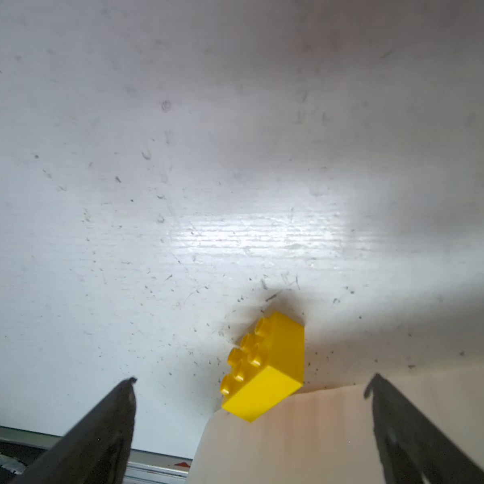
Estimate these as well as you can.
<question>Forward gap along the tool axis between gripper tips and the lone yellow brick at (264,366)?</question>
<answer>24 millimetres</answer>
